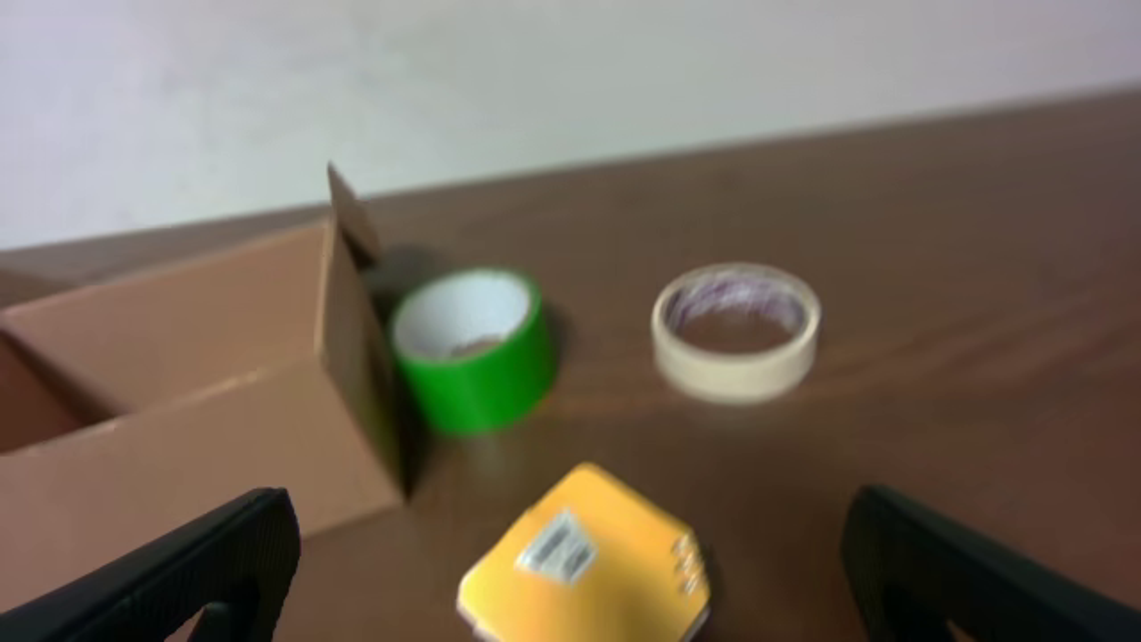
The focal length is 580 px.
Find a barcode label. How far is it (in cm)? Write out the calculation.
Location: (560, 551)
Opposite edges: (543, 573), (581, 529)
Size in pixels = sqrt((581 - 543)^2 + (573 - 529)^2) = 58 px
Real size ≈ 2.3 cm
Depth = focal length * real size / size in pixels = 580 * 2.3 / 58 = 23.0 cm
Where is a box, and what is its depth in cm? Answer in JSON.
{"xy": [211, 359], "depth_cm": 35.6}
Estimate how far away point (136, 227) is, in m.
0.656
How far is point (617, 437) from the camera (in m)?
0.297
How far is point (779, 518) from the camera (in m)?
0.246
